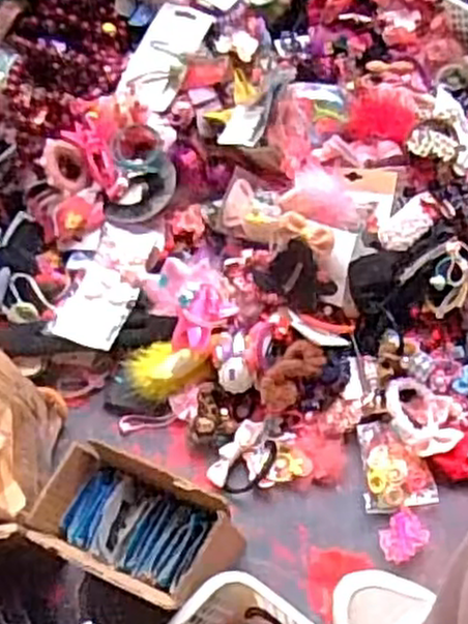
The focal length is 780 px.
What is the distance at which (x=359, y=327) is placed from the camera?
752 mm

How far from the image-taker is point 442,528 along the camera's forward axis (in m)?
0.684

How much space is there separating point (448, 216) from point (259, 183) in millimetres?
197

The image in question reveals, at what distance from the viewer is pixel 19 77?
888 mm

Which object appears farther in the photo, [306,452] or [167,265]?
[167,265]

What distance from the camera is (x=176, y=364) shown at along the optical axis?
2.493ft

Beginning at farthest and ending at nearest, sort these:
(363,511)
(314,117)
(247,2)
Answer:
1. (247,2)
2. (314,117)
3. (363,511)

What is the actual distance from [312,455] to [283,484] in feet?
0.126

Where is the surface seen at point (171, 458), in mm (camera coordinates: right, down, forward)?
(-59, 145, 776)

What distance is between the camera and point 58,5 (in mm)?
934

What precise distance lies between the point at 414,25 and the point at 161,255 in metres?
0.433

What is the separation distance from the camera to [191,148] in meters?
0.852

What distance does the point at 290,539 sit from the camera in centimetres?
72.4

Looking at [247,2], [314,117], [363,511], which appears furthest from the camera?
[247,2]

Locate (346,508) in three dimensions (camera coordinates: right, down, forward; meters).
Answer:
(0.106, 0.184, 0.716)

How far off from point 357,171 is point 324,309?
5.67 inches

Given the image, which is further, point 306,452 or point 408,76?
point 408,76

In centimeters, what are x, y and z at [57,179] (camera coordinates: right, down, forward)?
(-18.3, -14.0, 85.4)

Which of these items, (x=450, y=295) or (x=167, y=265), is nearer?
(x=450, y=295)

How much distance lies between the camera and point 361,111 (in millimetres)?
809

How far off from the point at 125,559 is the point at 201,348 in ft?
0.673

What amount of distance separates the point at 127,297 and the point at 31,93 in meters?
0.251

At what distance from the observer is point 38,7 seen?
92.3 centimetres
